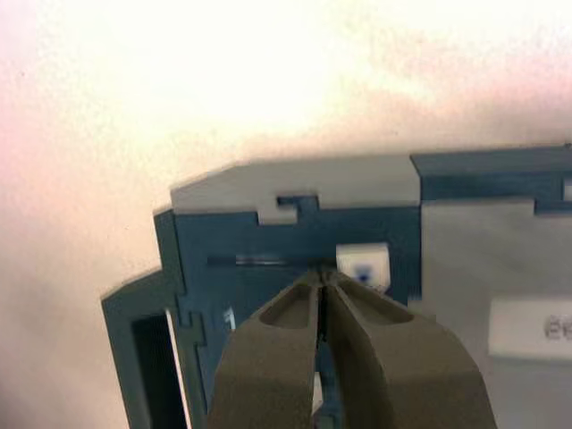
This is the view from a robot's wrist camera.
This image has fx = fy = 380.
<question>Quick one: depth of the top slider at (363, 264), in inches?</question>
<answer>Roughly 5.7 in.</answer>
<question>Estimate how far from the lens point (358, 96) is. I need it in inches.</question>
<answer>About 8.5 in.</answer>
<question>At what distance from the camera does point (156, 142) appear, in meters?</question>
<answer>Roughly 0.253 m.</answer>
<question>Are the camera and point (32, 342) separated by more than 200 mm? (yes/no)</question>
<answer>Yes</answer>
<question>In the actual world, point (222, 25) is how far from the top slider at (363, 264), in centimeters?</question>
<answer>That's roughly 16.6 cm.</answer>
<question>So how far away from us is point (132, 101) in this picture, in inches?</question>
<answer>Depth: 9.8 in.</answer>
